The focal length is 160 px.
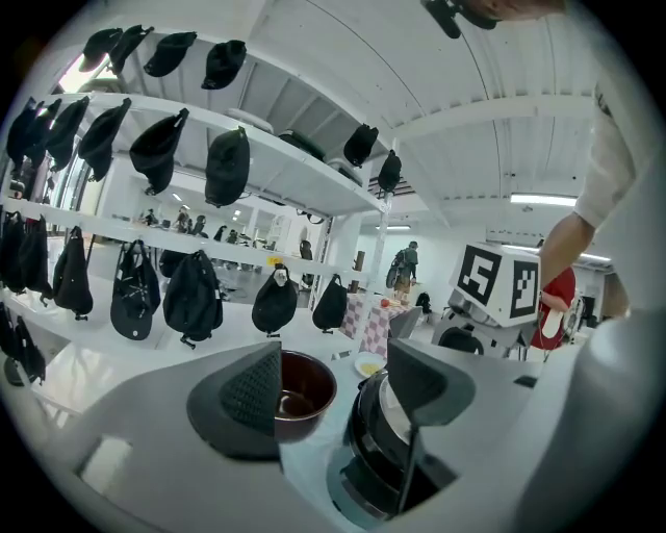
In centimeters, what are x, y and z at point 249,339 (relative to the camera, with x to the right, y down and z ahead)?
(-37.8, 33.2, 60.5)

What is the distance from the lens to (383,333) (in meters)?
1.134

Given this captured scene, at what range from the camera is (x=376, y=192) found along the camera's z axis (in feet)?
14.667

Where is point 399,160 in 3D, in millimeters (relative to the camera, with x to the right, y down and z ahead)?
(394, -642, 830)

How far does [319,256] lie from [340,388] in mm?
1054

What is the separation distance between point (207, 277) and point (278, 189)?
77.7 cm

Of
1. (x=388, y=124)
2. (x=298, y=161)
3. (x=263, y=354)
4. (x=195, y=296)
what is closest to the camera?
(x=263, y=354)

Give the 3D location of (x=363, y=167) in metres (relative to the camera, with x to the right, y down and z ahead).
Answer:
(0.244, -0.836, 1.211)

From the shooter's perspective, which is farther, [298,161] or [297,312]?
[297,312]

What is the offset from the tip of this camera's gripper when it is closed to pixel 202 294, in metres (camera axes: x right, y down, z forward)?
(-0.385, 0.031, 0.256)

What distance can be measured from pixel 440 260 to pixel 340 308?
4213 millimetres

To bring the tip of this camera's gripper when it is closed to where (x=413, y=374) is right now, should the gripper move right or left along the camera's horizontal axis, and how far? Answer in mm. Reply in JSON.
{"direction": "right", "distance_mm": 27}

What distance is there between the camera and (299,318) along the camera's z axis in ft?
3.522

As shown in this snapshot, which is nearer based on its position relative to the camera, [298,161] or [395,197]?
[298,161]

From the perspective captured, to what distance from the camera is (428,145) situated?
171.1 centimetres

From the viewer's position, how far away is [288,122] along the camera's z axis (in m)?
0.794

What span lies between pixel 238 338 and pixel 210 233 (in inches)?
211.61

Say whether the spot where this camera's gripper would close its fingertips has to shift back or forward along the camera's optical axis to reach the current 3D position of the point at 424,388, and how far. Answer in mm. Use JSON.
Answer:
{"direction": "back", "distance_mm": 60}

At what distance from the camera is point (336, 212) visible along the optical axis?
1213 mm

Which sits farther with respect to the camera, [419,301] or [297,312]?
[419,301]

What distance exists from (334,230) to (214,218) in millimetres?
5056

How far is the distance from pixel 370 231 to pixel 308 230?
7.934 ft

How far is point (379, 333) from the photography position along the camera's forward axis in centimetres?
116.0

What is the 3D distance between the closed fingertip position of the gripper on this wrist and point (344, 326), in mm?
1450

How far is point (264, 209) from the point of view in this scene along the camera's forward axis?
16.702 feet

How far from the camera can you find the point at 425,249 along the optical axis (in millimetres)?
4139

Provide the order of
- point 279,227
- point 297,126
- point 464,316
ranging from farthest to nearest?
1. point 279,227
2. point 297,126
3. point 464,316
